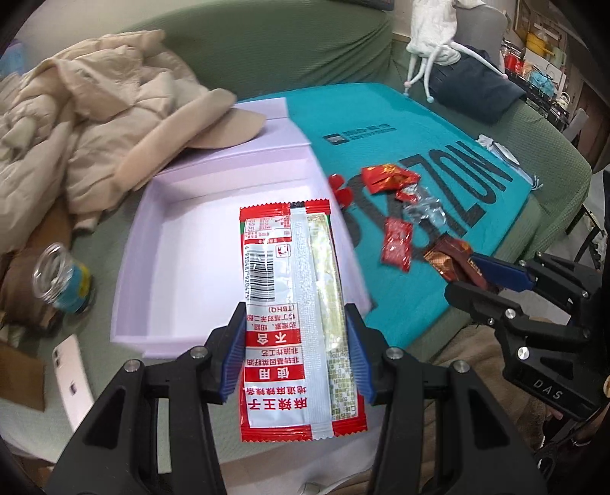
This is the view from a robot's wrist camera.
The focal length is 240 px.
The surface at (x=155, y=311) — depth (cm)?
21.9cm from the camera.
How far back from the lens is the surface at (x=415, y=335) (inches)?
It's about 8.2in away.
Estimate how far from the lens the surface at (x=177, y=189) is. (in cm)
It's 29.8cm away.
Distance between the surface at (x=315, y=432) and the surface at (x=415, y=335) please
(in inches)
Looks like 6.7in.
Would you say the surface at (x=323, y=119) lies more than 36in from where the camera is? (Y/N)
N
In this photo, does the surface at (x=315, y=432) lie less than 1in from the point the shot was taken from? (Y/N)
N
